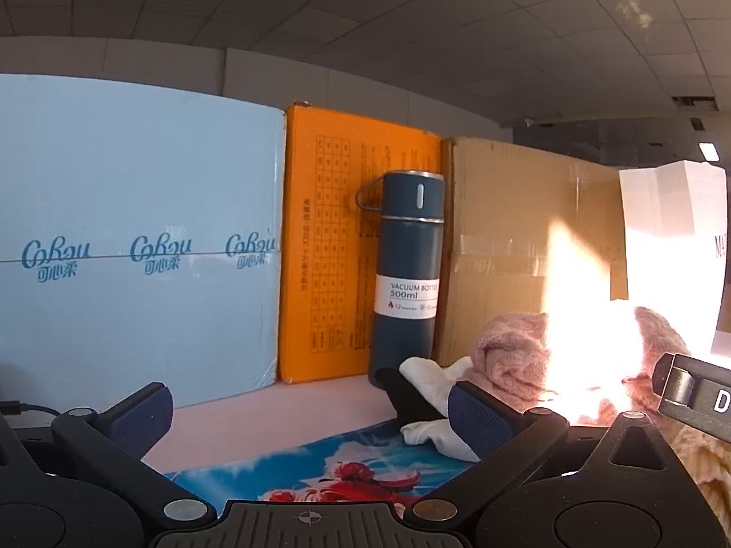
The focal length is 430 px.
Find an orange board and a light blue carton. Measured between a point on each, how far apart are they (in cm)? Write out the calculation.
Orange board: pixel (337, 151), depth ≈ 41.6 cm
Light blue carton: pixel (89, 236), depth ≈ 28.2 cm
Difference in the image plane ≈ 21.2 cm
Depth difference = 41.6 − 28.2 = 13.4 cm
Straight-line distance = √(difference in the image plane² + depth difference²) = √(21.2² + 13.4²) = 25.1 cm
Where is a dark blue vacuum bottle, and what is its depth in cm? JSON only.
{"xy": [409, 248], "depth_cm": 39.4}
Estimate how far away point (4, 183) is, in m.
0.233
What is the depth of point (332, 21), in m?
3.049
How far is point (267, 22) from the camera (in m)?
3.095
